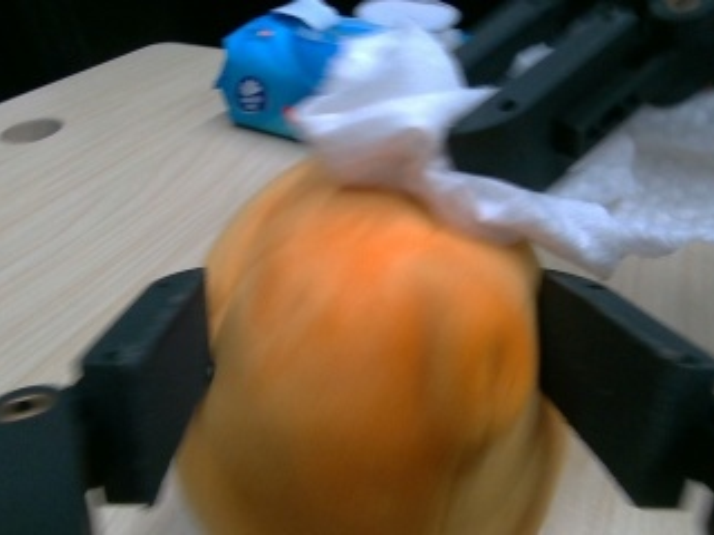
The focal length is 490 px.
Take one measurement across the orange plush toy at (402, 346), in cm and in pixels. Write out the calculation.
Physical size ≈ 5.9 cm
Edge pixels: (213, 346), (536, 346)
Apparent size = 536 - 213 = 323 px
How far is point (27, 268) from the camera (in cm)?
26.9
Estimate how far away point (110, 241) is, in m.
0.29
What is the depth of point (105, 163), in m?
0.36
